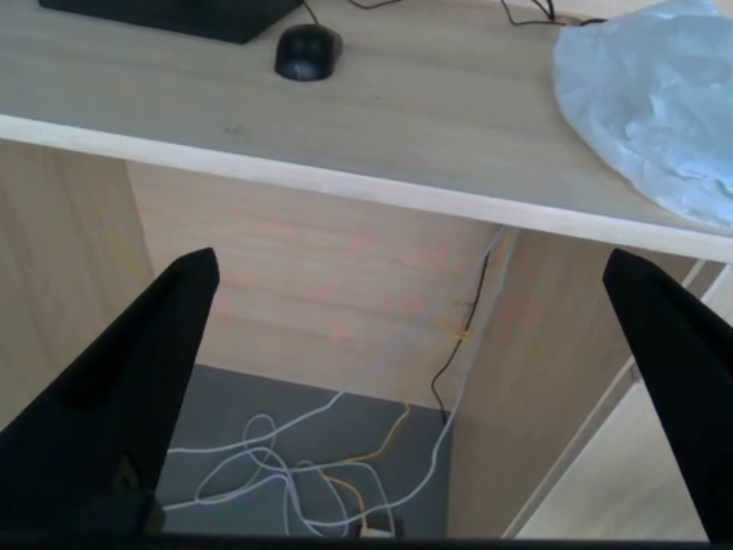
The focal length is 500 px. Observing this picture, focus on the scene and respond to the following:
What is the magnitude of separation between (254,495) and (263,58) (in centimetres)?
95.4

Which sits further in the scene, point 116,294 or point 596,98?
point 116,294

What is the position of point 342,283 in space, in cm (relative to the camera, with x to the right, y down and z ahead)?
(-4.4, 1.8, 102.7)

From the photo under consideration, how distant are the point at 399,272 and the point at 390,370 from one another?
309 mm

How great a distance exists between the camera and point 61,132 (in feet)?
1.076

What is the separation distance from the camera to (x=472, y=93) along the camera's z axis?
17.03 inches

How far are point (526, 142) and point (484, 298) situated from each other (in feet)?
2.039

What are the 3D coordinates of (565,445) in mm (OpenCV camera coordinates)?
(210, 178, 518)

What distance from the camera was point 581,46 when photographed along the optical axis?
411 millimetres

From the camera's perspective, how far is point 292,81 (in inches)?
16.48

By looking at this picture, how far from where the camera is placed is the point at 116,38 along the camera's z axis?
46.2cm

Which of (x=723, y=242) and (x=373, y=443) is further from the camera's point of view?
(x=373, y=443)

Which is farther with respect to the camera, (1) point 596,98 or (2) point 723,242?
(1) point 596,98

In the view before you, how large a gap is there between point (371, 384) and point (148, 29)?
0.931 meters

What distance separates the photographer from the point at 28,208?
730 mm

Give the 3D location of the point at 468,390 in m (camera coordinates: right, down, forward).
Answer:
(0.222, 0.249, 1.079)

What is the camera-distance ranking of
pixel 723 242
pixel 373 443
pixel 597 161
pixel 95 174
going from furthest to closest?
pixel 373 443, pixel 95 174, pixel 597 161, pixel 723 242

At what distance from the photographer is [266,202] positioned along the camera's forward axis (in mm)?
923

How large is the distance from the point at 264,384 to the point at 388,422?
0.328 m

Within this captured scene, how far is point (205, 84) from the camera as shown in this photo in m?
0.397

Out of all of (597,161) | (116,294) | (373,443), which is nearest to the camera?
(597,161)

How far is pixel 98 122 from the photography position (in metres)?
0.332

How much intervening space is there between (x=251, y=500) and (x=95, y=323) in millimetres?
501
